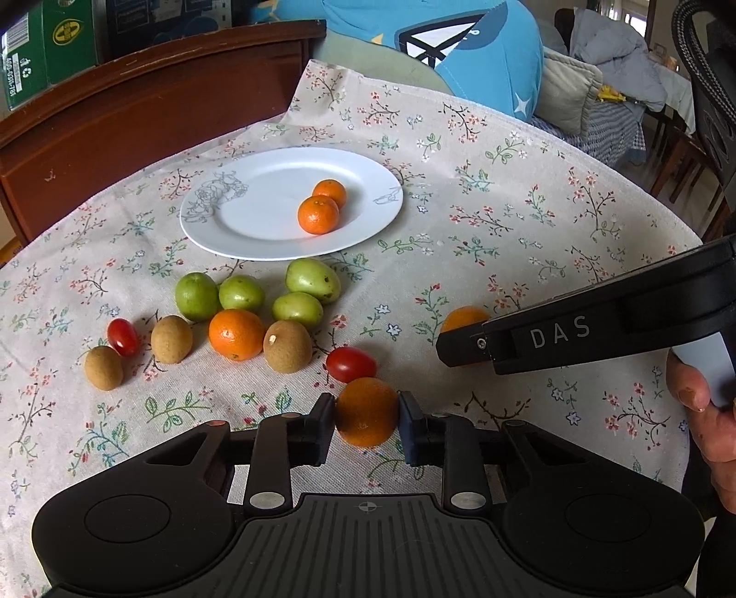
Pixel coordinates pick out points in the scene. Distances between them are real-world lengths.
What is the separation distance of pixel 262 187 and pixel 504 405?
29.0 centimetres

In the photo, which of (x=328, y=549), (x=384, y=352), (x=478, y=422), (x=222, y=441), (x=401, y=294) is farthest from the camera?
(x=401, y=294)

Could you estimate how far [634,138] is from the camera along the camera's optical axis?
111.4cm

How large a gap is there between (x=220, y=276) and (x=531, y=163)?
0.318 m

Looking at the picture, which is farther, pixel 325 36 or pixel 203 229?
pixel 325 36

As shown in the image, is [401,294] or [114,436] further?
[401,294]

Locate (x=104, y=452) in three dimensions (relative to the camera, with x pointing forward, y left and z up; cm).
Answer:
(14.3, 15.1, -7.8)

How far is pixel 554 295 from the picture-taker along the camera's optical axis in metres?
0.241

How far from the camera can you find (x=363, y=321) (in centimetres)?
21.7

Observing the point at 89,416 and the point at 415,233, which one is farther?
the point at 415,233

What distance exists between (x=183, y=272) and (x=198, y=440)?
0.194m

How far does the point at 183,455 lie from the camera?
0.256ft

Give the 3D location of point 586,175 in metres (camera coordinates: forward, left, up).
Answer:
(0.280, -0.225, 0.146)

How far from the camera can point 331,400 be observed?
0.452 feet

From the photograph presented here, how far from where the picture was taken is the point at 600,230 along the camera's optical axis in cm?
29.7

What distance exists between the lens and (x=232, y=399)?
0.177 metres

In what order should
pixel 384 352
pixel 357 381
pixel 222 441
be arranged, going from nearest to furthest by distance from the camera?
pixel 222 441, pixel 357 381, pixel 384 352

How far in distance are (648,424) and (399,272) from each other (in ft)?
0.707

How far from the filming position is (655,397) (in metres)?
0.181

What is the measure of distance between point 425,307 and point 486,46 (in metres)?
0.276

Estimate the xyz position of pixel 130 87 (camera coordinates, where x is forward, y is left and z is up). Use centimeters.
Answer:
(25.0, 26.6, 25.7)

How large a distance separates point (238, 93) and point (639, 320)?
485 millimetres

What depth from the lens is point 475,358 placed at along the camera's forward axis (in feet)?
0.509
